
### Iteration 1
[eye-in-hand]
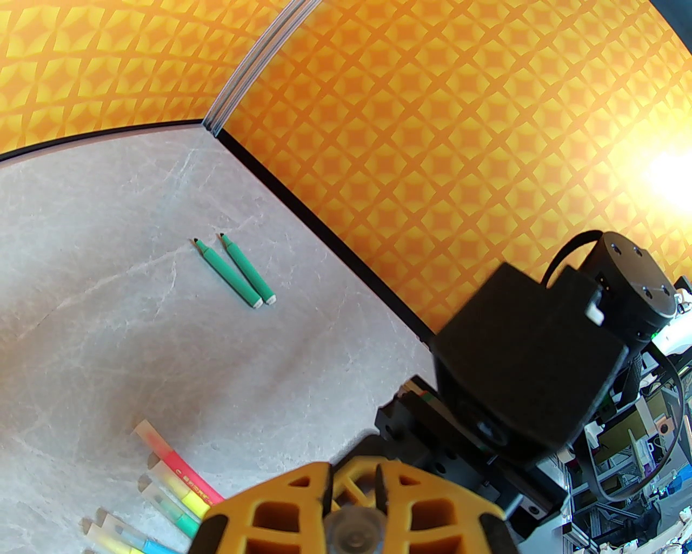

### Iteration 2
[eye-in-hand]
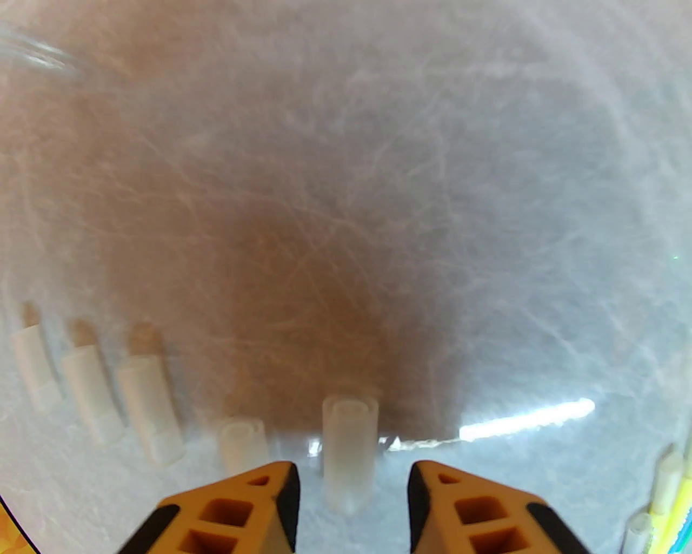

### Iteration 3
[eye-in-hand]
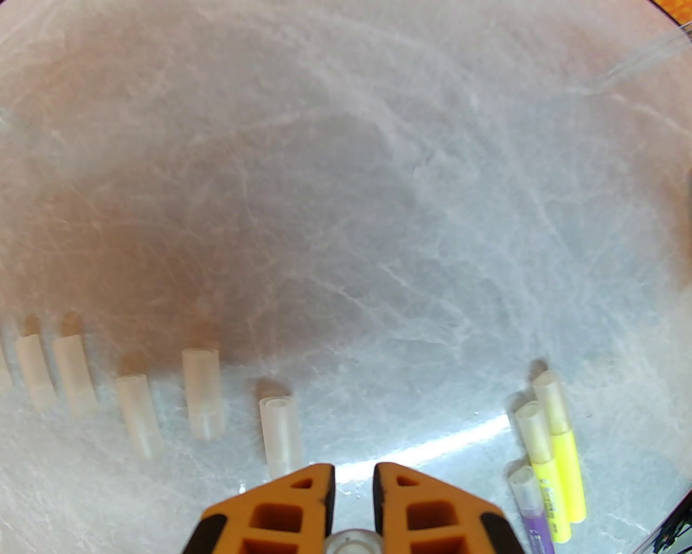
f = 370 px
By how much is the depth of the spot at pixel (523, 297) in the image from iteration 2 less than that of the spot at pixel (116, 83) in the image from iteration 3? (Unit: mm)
35 mm

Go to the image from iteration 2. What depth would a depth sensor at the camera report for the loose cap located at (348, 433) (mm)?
103 mm

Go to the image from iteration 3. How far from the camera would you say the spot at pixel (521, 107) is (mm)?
161 mm

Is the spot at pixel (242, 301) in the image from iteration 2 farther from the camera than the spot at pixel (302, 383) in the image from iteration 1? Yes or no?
no

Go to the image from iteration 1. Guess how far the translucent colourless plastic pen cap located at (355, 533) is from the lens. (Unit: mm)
69 mm

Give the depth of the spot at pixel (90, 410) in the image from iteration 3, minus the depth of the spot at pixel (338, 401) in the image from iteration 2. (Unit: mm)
29 mm

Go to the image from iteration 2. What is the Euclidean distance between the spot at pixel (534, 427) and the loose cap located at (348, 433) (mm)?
61 mm

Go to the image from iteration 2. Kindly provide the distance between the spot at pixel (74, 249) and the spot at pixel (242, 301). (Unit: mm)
70 mm

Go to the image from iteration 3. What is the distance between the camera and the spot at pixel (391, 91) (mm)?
150 mm

